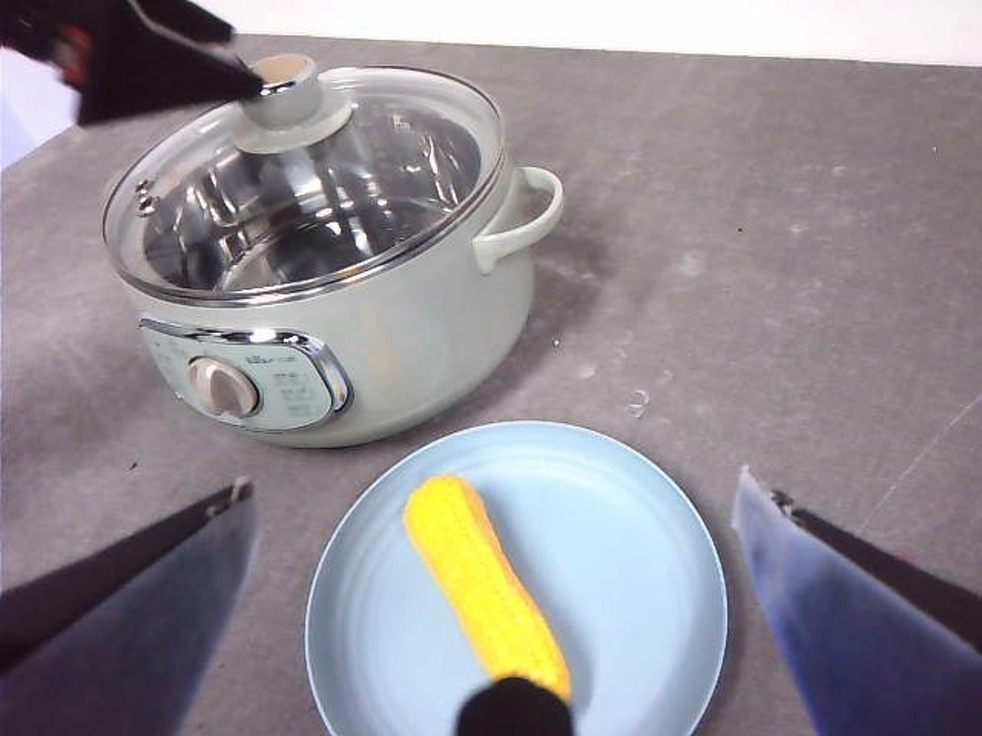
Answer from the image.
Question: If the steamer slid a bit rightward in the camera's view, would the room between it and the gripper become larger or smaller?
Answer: smaller

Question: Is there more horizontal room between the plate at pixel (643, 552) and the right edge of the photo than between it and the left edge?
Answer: no

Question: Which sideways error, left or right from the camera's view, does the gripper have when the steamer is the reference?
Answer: right

